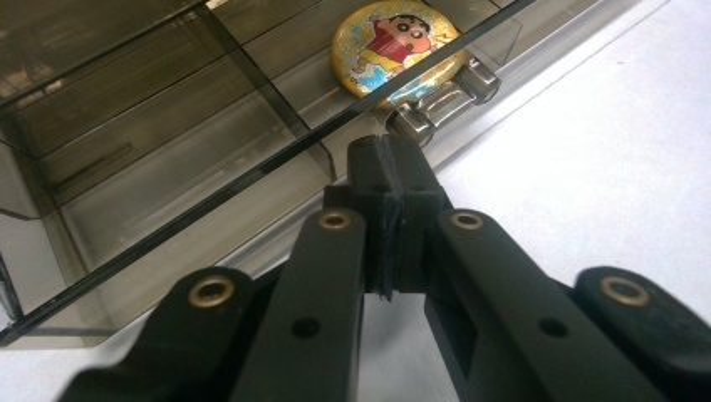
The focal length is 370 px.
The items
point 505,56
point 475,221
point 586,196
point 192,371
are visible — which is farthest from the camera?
point 505,56

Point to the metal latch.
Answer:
(440, 99)

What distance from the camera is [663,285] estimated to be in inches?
3.96

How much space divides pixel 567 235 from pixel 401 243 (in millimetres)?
57

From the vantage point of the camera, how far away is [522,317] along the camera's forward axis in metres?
0.052

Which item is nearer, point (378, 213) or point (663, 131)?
point (378, 213)

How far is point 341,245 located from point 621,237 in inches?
3.50

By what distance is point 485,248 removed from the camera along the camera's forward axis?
6.7 cm

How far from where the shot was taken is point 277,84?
0.129 m

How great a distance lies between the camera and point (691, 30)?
0.132 m

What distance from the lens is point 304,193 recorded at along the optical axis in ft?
0.349

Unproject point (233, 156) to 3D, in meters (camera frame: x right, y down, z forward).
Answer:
(-0.040, -0.015, 0.119)

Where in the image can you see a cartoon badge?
(398, 46)

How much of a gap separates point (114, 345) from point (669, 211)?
15.9 centimetres

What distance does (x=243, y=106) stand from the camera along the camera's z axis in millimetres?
125

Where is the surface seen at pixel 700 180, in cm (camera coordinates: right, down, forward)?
(10.6, -0.7, 11.1)

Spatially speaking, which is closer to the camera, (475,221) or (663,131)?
(475,221)

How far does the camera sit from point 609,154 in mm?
116

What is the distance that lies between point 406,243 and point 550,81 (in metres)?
0.088
